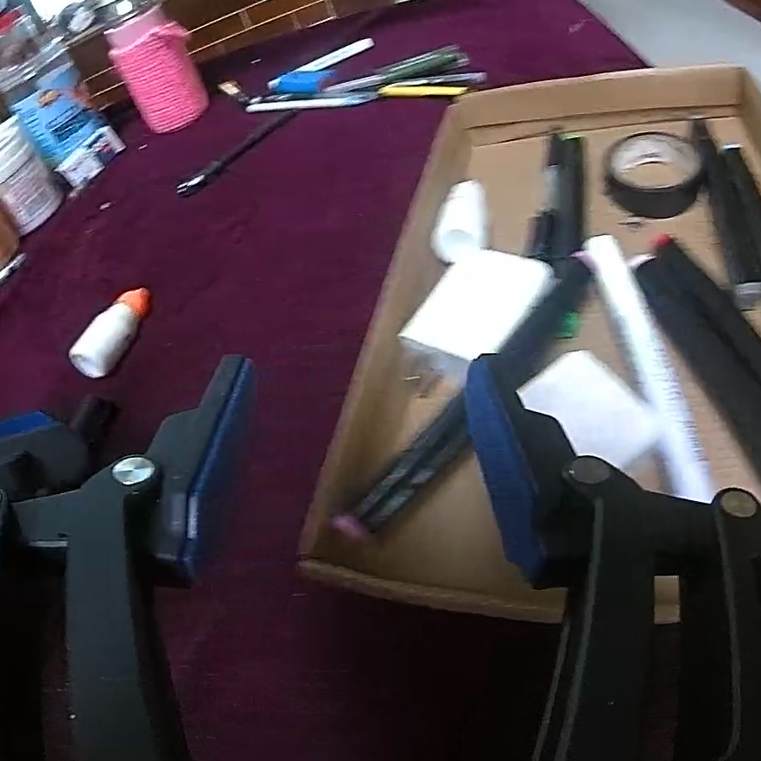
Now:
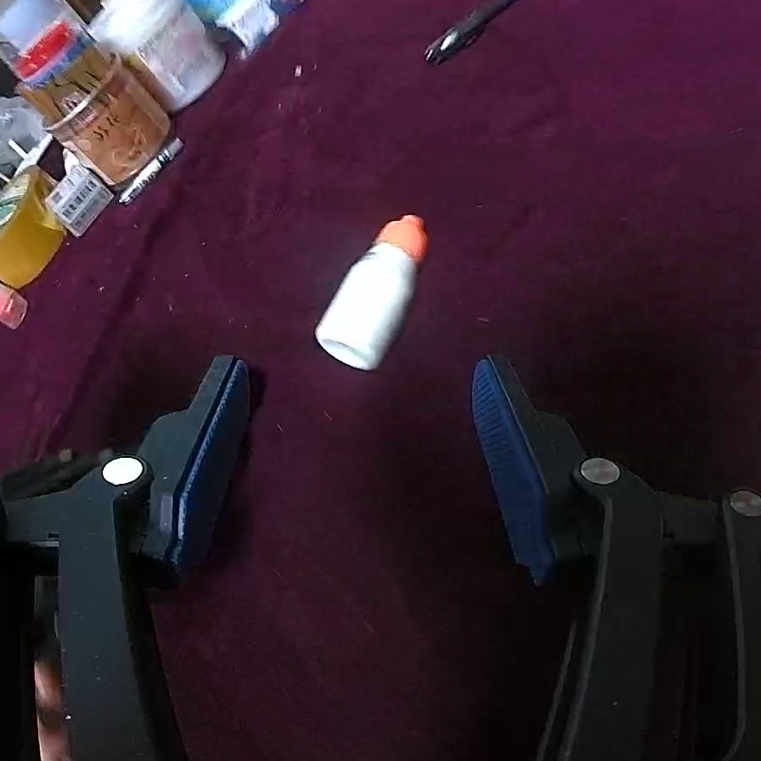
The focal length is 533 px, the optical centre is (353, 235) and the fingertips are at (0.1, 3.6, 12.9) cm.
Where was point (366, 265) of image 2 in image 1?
[103, 316]
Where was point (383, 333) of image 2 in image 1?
[108, 353]
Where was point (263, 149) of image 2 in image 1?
[72, 259]
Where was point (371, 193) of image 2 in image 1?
[128, 280]
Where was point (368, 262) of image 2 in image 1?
[105, 314]
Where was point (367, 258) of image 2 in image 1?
[105, 312]
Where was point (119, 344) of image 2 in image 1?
out of view
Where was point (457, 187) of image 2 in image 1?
[177, 271]
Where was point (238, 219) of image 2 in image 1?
[50, 305]
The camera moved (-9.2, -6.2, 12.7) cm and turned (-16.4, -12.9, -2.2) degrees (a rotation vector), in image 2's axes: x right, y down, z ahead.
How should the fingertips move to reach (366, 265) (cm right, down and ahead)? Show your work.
In image 1: (103, 316)
Lens distortion: too large to triangulate
Estimated depth ~ 22.0 cm
Right of the camera = (x - centre x) * depth / focal length = (366 - 353) * 22.0 / 533 = 0.5 cm
Down from the camera = (y - centre y) * depth / focal length = (265 - 235) * 22.0 / 533 = 1.2 cm
Offset = (right, down, depth) - fingertips = (0.5, 1.2, 22.0) - (0.1, 3.6, 12.9) = (0.4, -2.4, 9.1) cm
Between the fingers? no
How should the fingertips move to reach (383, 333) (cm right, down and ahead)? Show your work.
In image 1: (108, 353)
Lens distortion: too large to triangulate
Estimated depth ~ 20.5 cm
Right of the camera = (x - centre x) * depth / focal length = (383 - 353) * 20.5 / 533 = 1.2 cm
Down from the camera = (y - centre y) * depth / focal length = (333 - 235) * 20.5 / 533 = 3.8 cm
Offset = (right, down, depth) - fingertips = (1.2, 3.8, 20.5) - (0.1, 3.6, 12.9) = (1.1, 0.2, 7.6) cm
Between the fingers? no
